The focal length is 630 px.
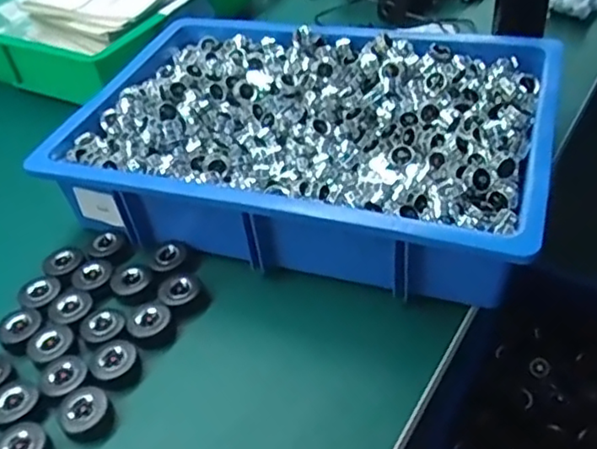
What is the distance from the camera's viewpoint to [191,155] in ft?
1.971

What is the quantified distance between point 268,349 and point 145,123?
24.5 cm

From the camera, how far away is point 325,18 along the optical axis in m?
0.913

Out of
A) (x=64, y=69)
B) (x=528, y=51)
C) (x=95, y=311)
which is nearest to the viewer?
(x=95, y=311)

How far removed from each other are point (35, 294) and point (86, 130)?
0.556 ft

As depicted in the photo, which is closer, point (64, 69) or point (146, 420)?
point (146, 420)

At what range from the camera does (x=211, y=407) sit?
0.495 m

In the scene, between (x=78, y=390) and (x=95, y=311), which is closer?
(x=78, y=390)

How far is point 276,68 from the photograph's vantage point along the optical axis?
2.191 feet

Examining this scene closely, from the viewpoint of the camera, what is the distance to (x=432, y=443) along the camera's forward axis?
61.1cm

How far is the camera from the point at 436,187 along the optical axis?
50.8cm

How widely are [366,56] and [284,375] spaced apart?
333 mm

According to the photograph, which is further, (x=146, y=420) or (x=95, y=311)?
(x=95, y=311)

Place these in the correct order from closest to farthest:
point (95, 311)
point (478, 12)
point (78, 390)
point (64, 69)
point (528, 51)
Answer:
point (78, 390) < point (95, 311) < point (528, 51) < point (64, 69) < point (478, 12)

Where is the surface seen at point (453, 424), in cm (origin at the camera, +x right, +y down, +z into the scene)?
(16.6, 21.4, 67.2)

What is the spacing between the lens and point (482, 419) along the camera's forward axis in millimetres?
676

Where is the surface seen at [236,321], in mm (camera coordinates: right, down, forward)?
(-53, 83, 537)

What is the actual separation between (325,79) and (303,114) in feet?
0.146

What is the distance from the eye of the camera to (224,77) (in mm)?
659

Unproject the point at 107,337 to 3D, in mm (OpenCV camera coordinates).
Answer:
(-155, 91, 509)

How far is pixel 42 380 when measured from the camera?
1.582ft

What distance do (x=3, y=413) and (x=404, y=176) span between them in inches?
14.50

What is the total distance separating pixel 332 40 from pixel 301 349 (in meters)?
0.337
